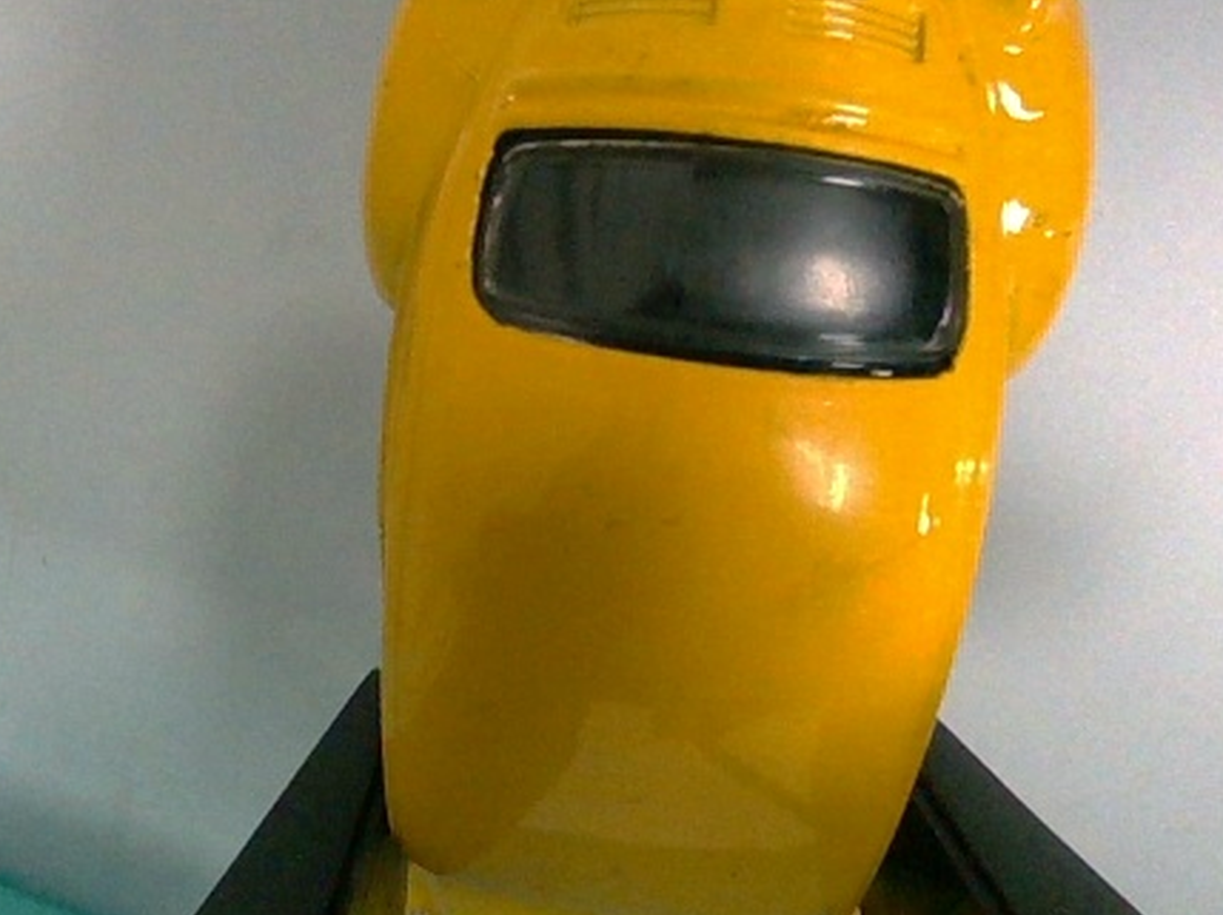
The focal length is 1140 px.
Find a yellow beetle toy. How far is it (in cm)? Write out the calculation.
Position in the image: (734, 141)
Edges: (389, 384), (1004, 384)
Span in the image = 1004 - 389 = 615 px
Real span ~ 3.6 cm
Distance from the camera = focal length * real span / span in the image = 1140 * 3.6 / 615 = 6.7 cm
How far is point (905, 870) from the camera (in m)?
0.078
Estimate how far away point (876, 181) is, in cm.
6.2
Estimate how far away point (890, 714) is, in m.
0.068
